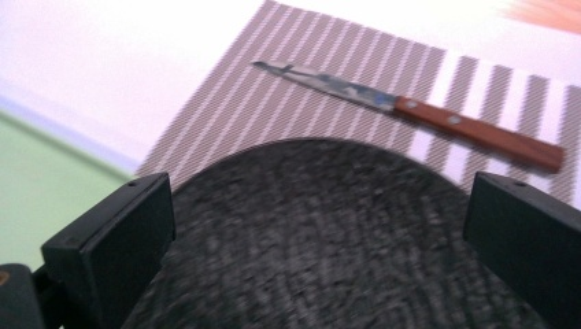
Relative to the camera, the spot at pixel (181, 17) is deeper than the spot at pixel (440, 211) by 10.1 centimeters.
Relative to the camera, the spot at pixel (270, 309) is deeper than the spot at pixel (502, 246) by 6.6 centimeters.
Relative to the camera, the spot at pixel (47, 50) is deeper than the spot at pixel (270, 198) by 8.5 centimeters.
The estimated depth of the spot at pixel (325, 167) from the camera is 16.2 centimeters.
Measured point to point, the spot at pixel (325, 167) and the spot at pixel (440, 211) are 6.2 centimeters apart.
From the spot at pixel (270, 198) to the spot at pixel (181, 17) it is 18.6 centimeters.
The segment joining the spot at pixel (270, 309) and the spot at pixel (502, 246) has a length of 10.5 centimeters.
